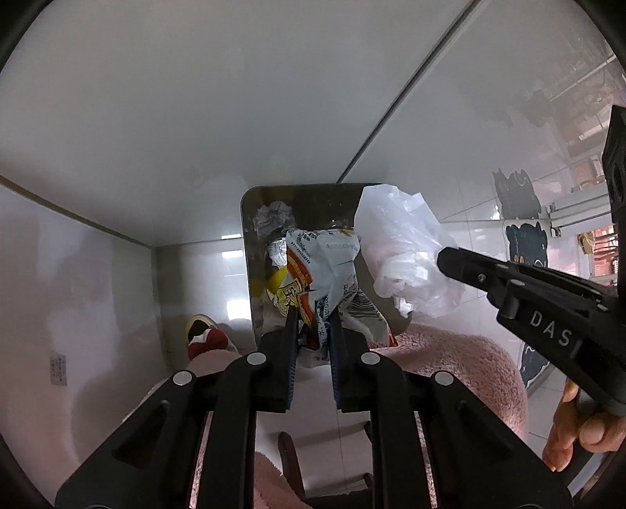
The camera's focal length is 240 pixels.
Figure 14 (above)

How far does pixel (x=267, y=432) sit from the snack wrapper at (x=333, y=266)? 68.2 cm
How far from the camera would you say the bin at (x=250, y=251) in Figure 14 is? 25.9 cm
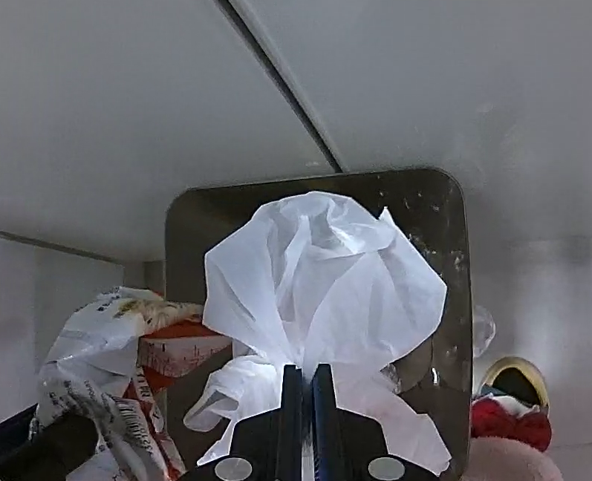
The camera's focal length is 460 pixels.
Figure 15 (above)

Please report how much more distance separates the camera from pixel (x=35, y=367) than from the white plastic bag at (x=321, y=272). 30.9 cm
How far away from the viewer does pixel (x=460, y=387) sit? 23.8 cm
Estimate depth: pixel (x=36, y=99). 17.1 cm
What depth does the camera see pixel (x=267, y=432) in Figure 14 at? 54.4 cm
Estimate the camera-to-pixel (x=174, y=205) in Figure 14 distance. 27.7 cm
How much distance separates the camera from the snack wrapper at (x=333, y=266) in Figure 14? 11.5 cm
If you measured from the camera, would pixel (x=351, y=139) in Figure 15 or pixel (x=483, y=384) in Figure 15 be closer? Pixel (x=351, y=139) in Figure 15
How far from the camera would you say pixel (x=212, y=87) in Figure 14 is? 10.7 cm
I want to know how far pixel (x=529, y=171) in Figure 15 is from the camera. 26.5 cm
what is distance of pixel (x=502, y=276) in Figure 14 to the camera 9.1 cm
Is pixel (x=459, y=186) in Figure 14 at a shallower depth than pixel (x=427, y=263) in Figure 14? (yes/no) No
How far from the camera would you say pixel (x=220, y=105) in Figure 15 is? 19.2 cm
